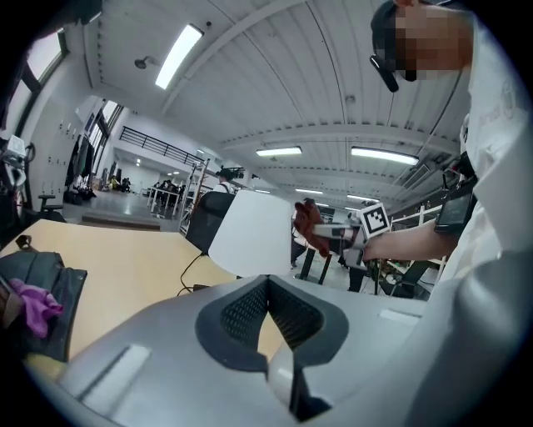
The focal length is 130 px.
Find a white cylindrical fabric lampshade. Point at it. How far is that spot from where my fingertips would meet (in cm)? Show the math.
Where the fingertips would meet: pixel (274, 270), depth ≈ 11.0 cm
White cylindrical fabric lampshade: pixel (251, 243), depth ≈ 24.8 cm
Ahead = object depth - fingertip depth = 24.8 - 11.0 = 13.8 cm
Right of the fingertips ≈ -3.7 cm
Down from the fingertips ≈ 0.9 cm
Straight-line distance = sqrt(ahead^2 + right^2 + down^2) = sqrt(13.8^2 + (-3.7)^2 + 0.9^2) = 14.3 cm
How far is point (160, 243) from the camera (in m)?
0.620
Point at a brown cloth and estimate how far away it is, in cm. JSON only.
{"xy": [308, 213], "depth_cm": 30.3}
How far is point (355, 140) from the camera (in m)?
1.960
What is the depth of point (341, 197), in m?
4.442
